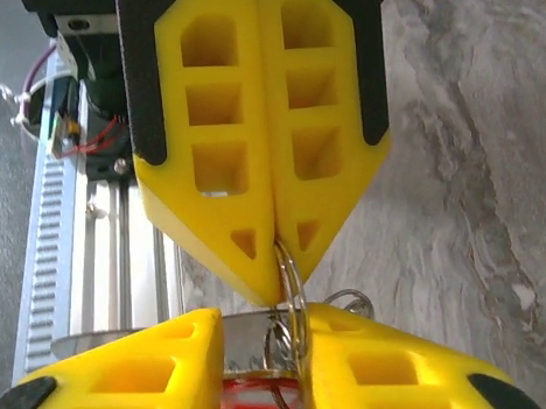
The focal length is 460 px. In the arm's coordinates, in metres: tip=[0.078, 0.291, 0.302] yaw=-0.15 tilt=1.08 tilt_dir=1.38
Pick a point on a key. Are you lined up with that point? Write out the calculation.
Key: pixel (253, 394)
Spot straight below the gripper: (262, 327)
Gap right in the image ≈ -0.001 m
Gap up in the image ≈ -0.010 m
Image right, in the arm's axes = (cos(yaw), sin(yaw)) = (cos(-0.15), sin(-0.15)) = (0.989, -0.149)
Image up, in the arm's axes = (-sin(yaw), cos(yaw)) = (0.149, 0.989)
Move = gap right × image right + gap up × image up = -0.001 × (0.989, -0.149) + (-0.010) × (0.149, 0.989) = (-0.002, -0.010) m
Target = tip + move = (0.078, 0.291) + (-0.002, -0.010) = (0.076, 0.281) m
Length of the move = √((-0.002)² + (-0.010)²) = 0.010 m
Lined up (within 0.02 m)? 0.010 < 0.02, so yes
